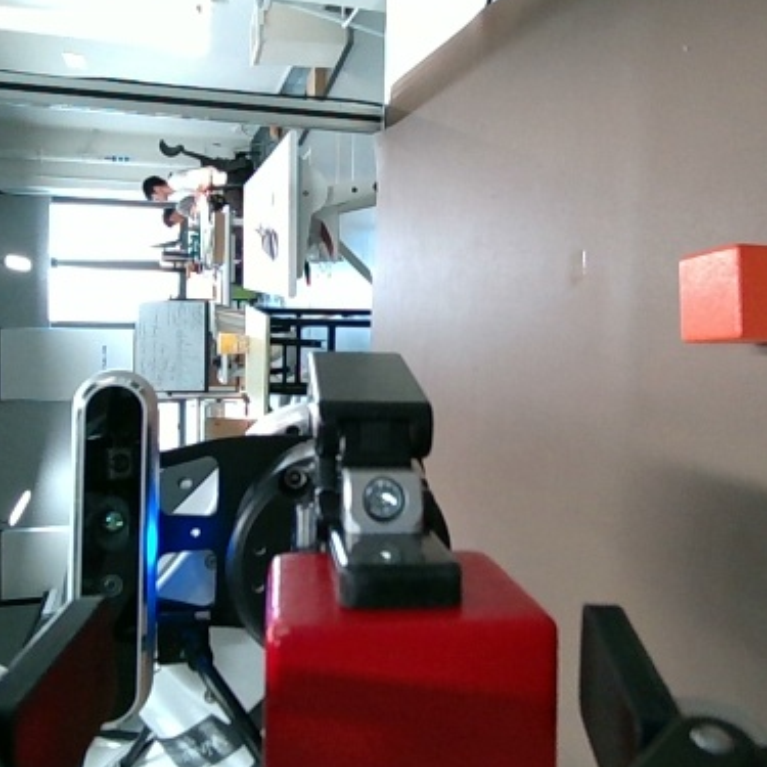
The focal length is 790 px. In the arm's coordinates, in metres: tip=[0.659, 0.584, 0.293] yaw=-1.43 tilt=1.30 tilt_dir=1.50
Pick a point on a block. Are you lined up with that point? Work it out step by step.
Block: at (412, 698)
Where the gripper would land, going straight down: (353, 622)
Error right in the image ≈ 0.013 m
Error up in the image ≈ -0.012 m
Image right, in the arm's axes = (cos(yaw), sin(yaw)) = (cos(-1.43), sin(-1.43)) = (0.140, -0.990)
Image up, in the arm's axes = (-sin(yaw), cos(yaw)) = (0.990, 0.140)
Move = error right * image right + error up * image up = 0.013 * (0.140, -0.990) + (-0.012) * (0.990, 0.140) = (-0.010, -0.015) m
Target = tip + move = (0.659, 0.584) + (-0.010, -0.015) = (0.649, 0.569) m
Length of the move = sqrt((-0.010)^2 + (-0.015)^2) = 0.018 m
Lined up (within 0.02 m)? 0.018 < 0.02, so yes
